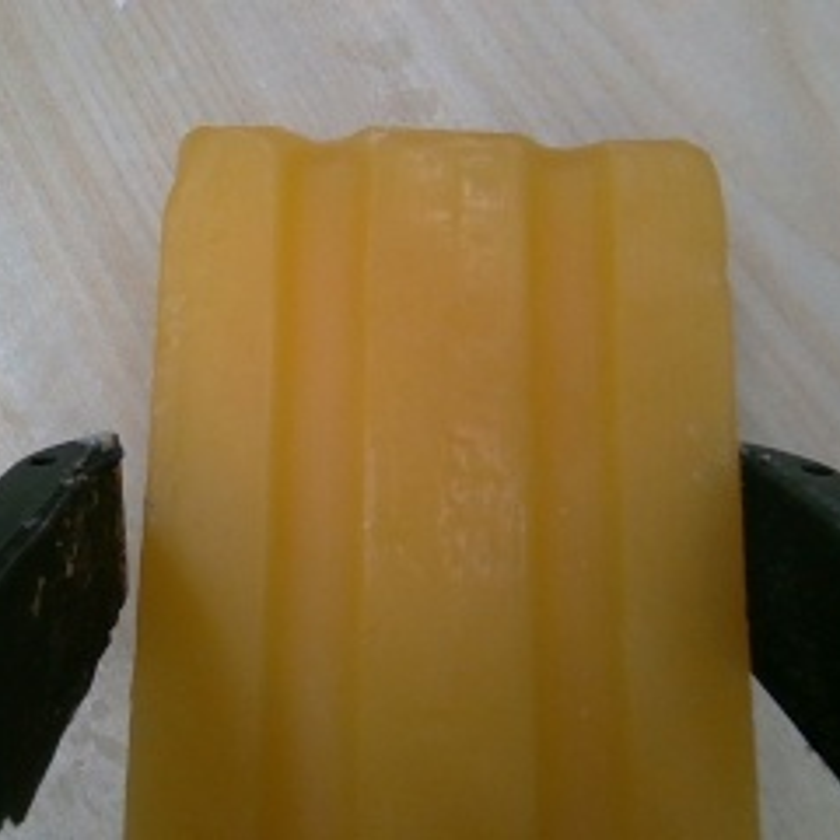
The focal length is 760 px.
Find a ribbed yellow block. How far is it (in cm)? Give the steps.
Location: (446, 624)
Edge pixels: (152, 484), (736, 484)
Size in pixels = 736 - 152 = 584 px
Actual size ≈ 6.6 cm
Depth = focal length × actual size / size in pixels = 760 × 6.6 / 584 = 8.6 cm
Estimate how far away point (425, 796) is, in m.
0.085
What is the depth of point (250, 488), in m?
0.093
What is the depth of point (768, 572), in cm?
8.0
